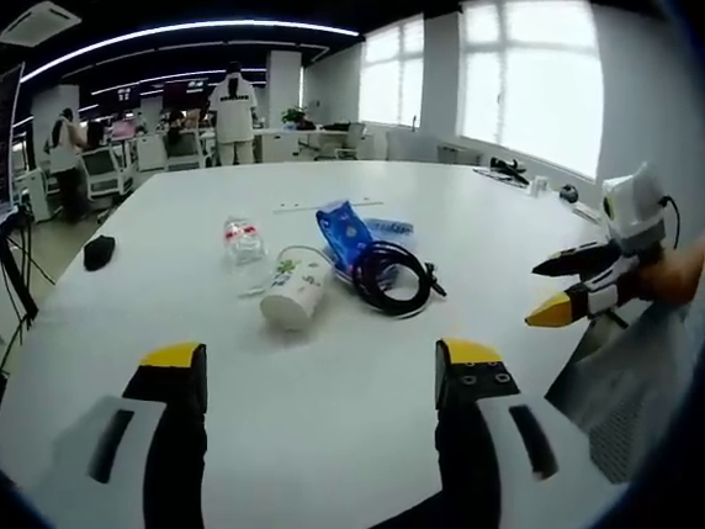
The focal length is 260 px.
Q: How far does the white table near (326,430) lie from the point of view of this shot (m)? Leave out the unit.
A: 0.163
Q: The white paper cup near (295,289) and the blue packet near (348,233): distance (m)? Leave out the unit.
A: 0.158
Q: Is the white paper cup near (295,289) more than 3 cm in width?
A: Yes
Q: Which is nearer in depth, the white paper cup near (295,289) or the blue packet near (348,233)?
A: white paper cup
